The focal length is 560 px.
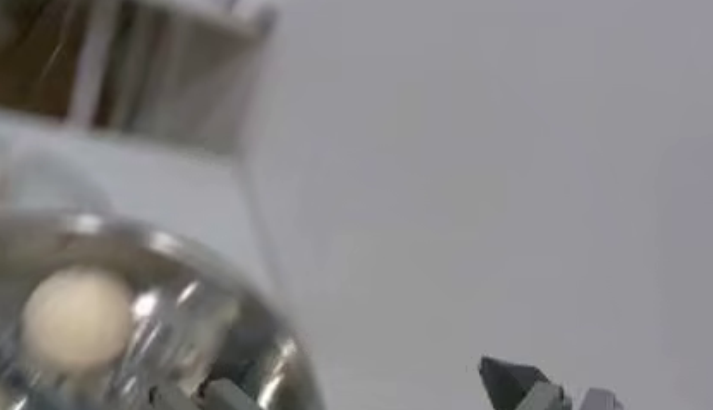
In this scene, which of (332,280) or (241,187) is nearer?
(332,280)

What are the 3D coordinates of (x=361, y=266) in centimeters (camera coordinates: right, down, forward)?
(0.5, 6.9, 62.5)

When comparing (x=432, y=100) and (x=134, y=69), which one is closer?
(x=432, y=100)

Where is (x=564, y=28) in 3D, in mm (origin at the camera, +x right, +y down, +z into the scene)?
(160, -136, 443)

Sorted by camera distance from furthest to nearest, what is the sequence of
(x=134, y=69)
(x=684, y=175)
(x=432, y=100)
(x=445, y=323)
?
(x=134, y=69)
(x=432, y=100)
(x=445, y=323)
(x=684, y=175)

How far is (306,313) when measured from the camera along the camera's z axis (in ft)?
2.318

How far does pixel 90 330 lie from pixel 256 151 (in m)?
0.558

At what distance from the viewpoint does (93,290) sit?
1.327 feet

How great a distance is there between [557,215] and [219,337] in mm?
279

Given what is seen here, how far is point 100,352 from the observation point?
39.6 centimetres

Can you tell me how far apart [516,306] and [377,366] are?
0.625ft

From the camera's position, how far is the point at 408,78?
0.610 m

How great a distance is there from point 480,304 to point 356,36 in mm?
396

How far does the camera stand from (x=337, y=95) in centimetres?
73.3

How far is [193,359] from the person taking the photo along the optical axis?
442 mm

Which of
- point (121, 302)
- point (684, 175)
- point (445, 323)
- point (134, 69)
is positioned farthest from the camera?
point (134, 69)

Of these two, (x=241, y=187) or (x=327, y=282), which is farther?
(x=241, y=187)

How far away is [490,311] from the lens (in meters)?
0.458

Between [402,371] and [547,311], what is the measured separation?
6.96 inches

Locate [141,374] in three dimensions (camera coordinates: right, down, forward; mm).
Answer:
(-162, 128, 414)

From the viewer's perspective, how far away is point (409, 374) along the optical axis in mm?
528

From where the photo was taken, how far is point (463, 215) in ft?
1.654

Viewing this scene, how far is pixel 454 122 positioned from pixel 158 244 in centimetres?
28.6
